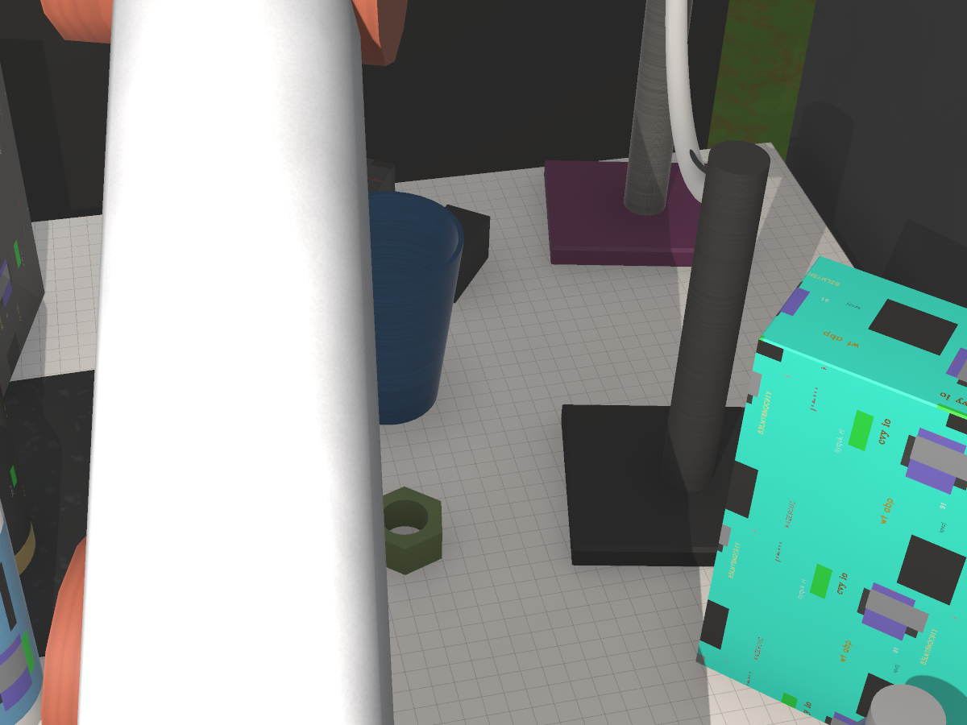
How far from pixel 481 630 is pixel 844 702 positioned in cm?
18.0

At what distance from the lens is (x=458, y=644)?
78.5 cm

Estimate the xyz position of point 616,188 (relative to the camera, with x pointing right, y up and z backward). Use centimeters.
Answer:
(8.9, 11.6, -105.9)

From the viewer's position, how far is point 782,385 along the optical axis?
2.130 feet

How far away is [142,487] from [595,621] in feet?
1.564

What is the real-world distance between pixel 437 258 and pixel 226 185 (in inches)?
19.72

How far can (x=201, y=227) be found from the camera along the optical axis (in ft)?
1.249

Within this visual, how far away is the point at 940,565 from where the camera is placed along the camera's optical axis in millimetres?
660

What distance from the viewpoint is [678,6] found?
3.002 ft

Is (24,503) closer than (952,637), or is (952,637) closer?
(952,637)

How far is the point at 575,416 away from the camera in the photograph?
2.919 ft

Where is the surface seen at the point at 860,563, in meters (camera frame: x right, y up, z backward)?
(0.163, -0.087, -0.683)

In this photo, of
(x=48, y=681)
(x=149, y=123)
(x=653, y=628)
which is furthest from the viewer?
(x=653, y=628)

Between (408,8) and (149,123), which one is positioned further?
(408,8)

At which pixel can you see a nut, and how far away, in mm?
(416, 516), 836 mm

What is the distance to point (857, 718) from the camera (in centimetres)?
74.2

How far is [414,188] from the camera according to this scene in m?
1.077

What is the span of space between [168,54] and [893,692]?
15.88 inches
